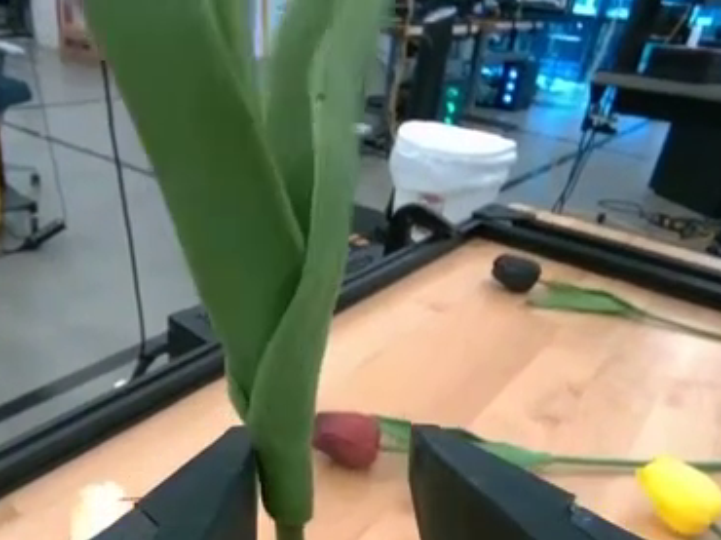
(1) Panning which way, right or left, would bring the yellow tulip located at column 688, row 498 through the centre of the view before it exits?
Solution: right
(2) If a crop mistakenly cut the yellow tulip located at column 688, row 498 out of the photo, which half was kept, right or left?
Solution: left
